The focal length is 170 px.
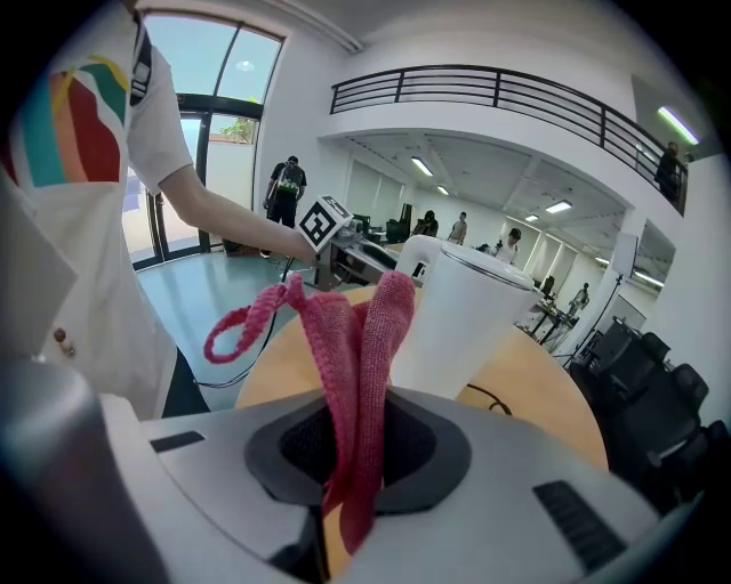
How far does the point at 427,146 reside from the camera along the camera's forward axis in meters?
2.569

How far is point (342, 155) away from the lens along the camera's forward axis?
3501mm

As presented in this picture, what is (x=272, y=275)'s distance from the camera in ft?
7.442

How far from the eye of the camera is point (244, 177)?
2.449m

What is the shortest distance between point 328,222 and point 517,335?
2.621 feet

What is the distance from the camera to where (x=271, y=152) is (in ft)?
7.782

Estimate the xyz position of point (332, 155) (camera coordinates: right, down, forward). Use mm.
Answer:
(-702, -3421, 3330)

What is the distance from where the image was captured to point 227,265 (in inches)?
89.46

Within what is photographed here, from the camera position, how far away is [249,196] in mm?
2714

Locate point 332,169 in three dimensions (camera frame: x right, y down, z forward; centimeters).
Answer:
(-72.2, -318.5, 355.7)

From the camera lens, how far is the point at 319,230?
0.253 metres

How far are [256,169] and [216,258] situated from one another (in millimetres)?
1800

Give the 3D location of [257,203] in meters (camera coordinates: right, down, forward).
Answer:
(-2.012, -1.861, 2.747)

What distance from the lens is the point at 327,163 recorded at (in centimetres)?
335.8
